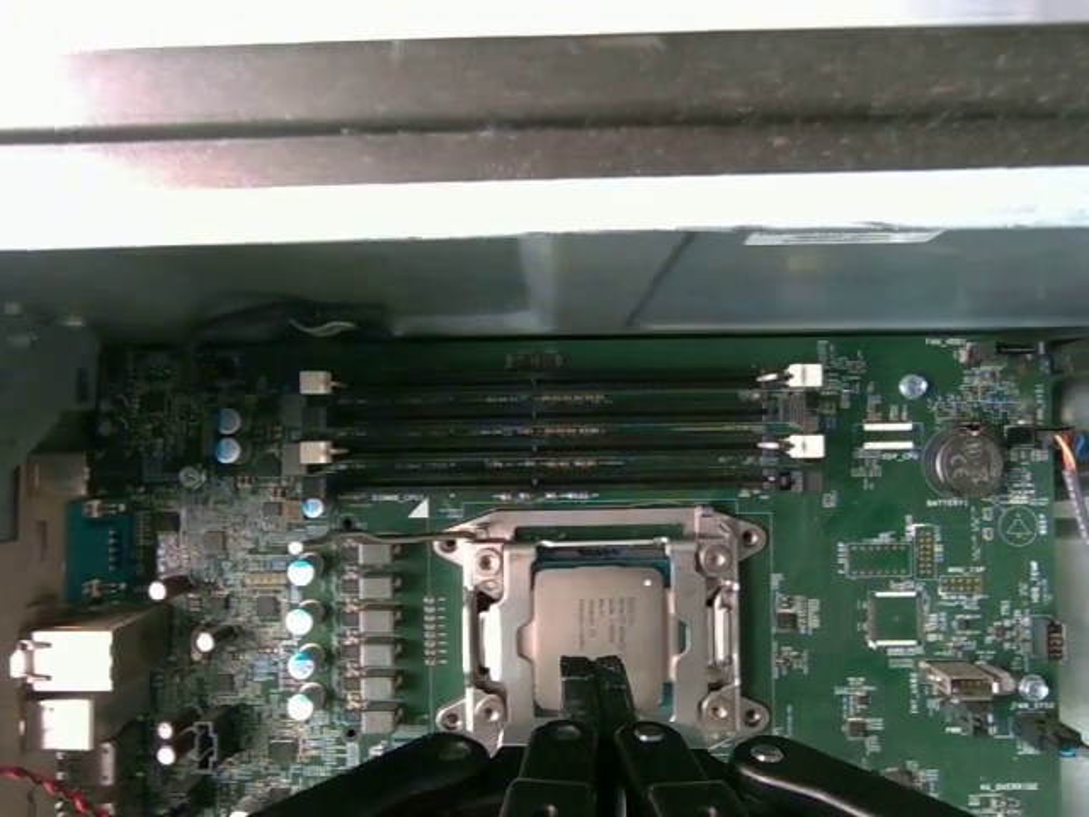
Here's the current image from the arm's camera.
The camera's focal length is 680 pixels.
- Please determine how far apart the coin battery near x=958, y=460 and the cpu cover near x=492, y=588 are.
- 5.8 inches
- Tell me if the coin battery would slide into a 0.4 inches opening without touching the sides. Write 1 for yes and 0 for no.
- 0
- depth of the coin battery
- 8.0 inches
